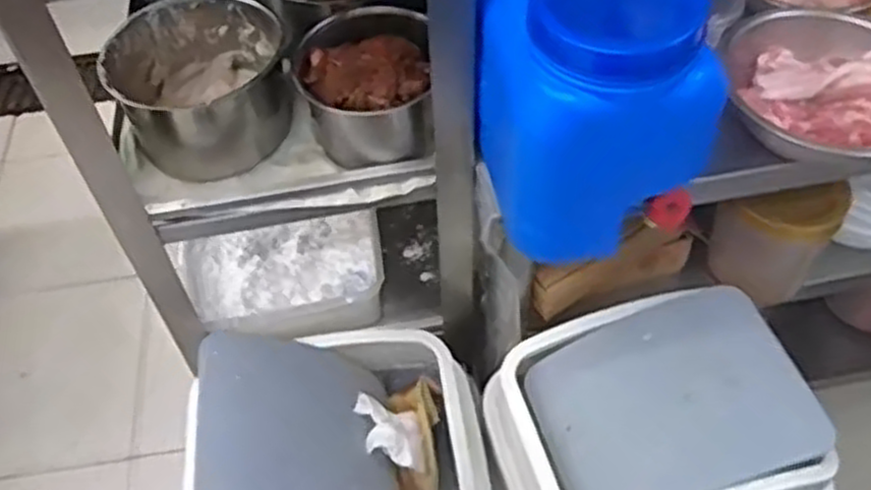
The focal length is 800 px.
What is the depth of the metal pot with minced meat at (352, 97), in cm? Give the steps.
Edges: (362, 7), (361, 167)
True size ≈ 16.4 cm
Size in pixels = √((362 - 361)² + (167 - 7)²) = 160 px
Distance = focal length × true size / size in pixels = 800 × 16.4 / 160 = 82.0 cm
